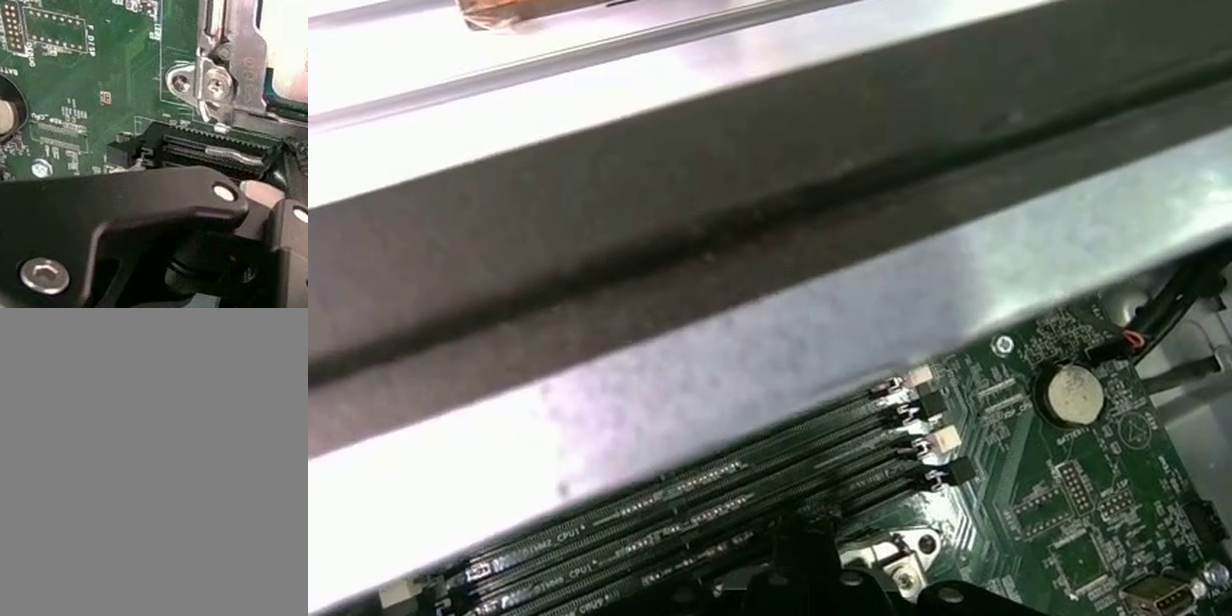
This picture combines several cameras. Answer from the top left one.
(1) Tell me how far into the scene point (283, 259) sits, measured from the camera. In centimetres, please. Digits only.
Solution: 9.6
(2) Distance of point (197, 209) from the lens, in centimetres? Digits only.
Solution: 10.4
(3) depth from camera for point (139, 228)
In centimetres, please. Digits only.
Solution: 9.6
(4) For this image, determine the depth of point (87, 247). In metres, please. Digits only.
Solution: 0.084
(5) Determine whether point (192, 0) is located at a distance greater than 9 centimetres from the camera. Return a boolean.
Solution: True
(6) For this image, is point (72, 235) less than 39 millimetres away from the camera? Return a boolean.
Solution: False
